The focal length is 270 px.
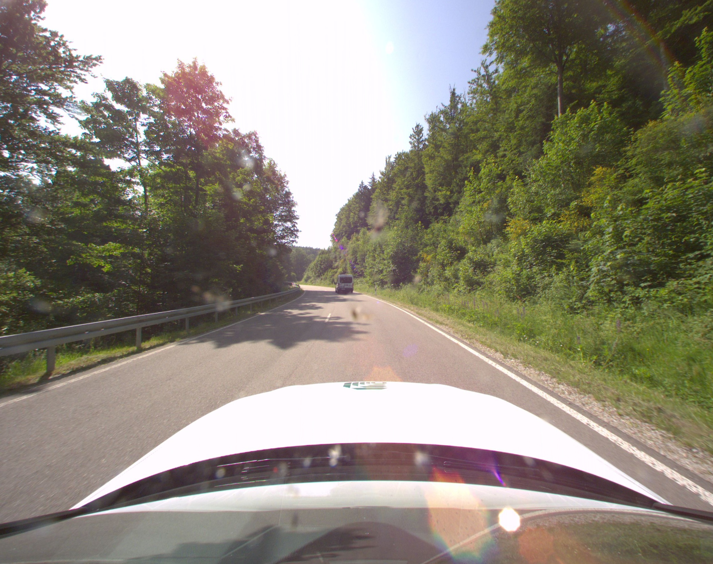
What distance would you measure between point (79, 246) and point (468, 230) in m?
26.5

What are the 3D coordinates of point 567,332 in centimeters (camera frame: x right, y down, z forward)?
(541, 136, 702)

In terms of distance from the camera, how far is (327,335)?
7.89 metres

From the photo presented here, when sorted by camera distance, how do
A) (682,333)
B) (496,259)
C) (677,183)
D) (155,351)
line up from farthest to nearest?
1. (496,259)
2. (677,183)
3. (155,351)
4. (682,333)

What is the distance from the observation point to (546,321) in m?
7.71

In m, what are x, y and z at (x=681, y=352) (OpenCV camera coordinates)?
(5.63, 1.26, 4.70)

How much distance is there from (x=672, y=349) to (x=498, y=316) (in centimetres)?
536

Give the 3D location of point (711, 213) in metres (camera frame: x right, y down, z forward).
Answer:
(8.96, -1.69, 6.83)

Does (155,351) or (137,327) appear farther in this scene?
(137,327)

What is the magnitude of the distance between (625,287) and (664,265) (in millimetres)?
951

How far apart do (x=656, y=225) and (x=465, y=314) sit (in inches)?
269

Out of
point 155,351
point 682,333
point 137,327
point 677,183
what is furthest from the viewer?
point 677,183

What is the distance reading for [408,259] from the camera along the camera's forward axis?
3203cm

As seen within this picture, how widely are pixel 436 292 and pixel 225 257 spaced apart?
45.9 ft

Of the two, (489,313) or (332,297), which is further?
(332,297)

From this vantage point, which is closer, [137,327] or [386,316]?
[137,327]

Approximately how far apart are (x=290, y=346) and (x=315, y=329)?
7.55 ft

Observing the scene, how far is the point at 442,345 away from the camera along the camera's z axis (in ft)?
20.9

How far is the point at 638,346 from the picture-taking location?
5368 millimetres

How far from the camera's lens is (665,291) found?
669cm

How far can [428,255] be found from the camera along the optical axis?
93.3ft

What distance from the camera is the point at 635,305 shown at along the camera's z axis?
7.11 meters

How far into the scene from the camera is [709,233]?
21.9ft
